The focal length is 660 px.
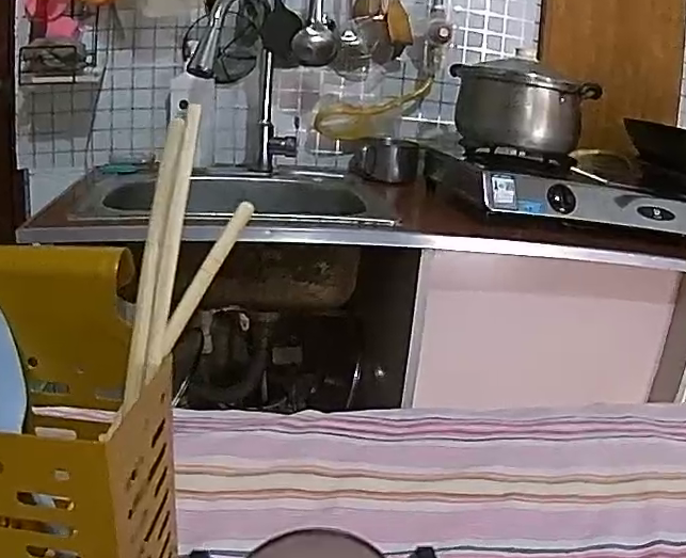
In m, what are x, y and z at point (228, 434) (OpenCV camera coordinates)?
(-0.071, 0.096, 0.396)

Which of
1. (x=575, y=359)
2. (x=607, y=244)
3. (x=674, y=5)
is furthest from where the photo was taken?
(x=674, y=5)

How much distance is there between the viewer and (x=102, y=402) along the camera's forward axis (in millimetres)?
252

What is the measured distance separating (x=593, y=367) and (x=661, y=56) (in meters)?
0.916

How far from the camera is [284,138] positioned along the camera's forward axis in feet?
4.705

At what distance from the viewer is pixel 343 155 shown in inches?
58.09

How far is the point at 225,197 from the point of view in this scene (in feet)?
3.791

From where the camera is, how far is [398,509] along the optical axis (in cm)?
34.4

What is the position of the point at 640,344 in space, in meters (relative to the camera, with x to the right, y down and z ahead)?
(0.591, 0.110, 1.210)

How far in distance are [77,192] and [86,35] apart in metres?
0.437

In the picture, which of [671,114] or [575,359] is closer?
[575,359]

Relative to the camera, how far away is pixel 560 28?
1482 millimetres

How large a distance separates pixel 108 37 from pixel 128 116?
0.637 feet

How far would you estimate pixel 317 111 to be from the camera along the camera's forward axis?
143.3 cm

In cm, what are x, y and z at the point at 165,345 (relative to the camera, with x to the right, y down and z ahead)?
(-6.5, 2.3, 23.5)

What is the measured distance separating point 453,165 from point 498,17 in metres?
0.508

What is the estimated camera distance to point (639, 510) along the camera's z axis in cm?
35.5

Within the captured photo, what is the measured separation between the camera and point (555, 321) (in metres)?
1.140

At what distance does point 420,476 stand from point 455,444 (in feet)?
0.150

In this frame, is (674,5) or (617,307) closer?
(617,307)

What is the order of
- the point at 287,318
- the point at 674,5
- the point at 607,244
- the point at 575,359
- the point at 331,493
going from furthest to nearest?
1. the point at 674,5
2. the point at 287,318
3. the point at 575,359
4. the point at 607,244
5. the point at 331,493

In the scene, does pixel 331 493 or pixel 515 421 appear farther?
pixel 515 421

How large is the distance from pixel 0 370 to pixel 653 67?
1.726m
